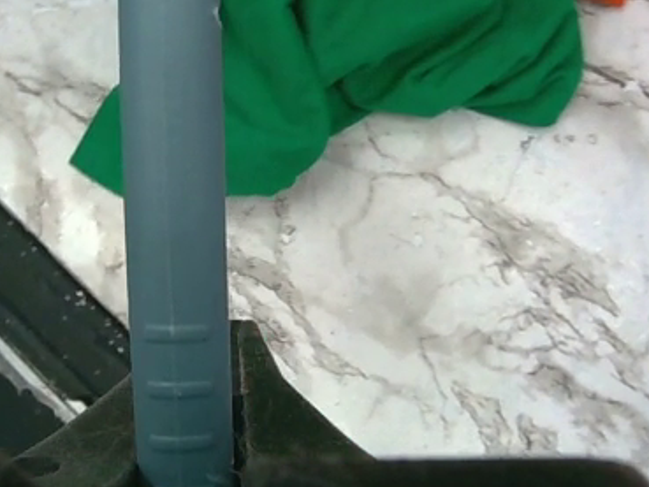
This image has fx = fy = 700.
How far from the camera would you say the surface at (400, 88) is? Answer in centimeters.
Approx. 40.1cm
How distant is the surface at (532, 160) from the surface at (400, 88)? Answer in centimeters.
Approx. 9.0cm
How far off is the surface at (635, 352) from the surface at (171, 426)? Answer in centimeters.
Approx. 39.9cm
